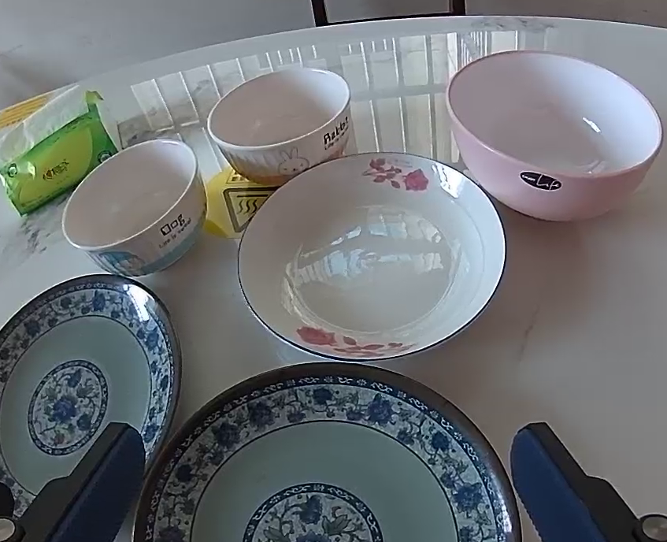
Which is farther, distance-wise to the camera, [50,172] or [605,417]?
[50,172]

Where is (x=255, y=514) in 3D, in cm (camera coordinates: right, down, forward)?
(-4.1, 12.9, 23.2)

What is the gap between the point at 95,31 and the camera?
107.1 cm

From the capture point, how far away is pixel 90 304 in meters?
0.33

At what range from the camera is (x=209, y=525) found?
230mm

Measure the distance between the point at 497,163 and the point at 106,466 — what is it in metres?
0.25

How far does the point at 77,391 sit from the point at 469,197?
0.30m

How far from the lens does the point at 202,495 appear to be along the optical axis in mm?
239

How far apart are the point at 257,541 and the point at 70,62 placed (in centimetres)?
136.3

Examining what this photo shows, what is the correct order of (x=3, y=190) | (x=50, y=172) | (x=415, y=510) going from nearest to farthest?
(x=415, y=510)
(x=50, y=172)
(x=3, y=190)

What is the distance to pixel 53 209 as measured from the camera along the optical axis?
17.57 inches

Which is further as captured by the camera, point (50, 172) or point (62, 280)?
point (50, 172)

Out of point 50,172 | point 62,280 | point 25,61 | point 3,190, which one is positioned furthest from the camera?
point 25,61

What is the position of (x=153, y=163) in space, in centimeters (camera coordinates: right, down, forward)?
(-14.5, -8.8, 36.9)

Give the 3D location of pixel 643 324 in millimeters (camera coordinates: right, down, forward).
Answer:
(199, 32, 264)

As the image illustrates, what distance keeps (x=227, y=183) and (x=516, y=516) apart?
13.29 inches

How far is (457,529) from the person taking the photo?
20.8 cm

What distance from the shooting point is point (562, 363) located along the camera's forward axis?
0.854 ft

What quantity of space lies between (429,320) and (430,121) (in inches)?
8.33

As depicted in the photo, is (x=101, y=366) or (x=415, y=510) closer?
(x=415, y=510)

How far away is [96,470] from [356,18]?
1.20m

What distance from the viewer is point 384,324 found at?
0.30 metres

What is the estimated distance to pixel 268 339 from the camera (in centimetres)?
30.4
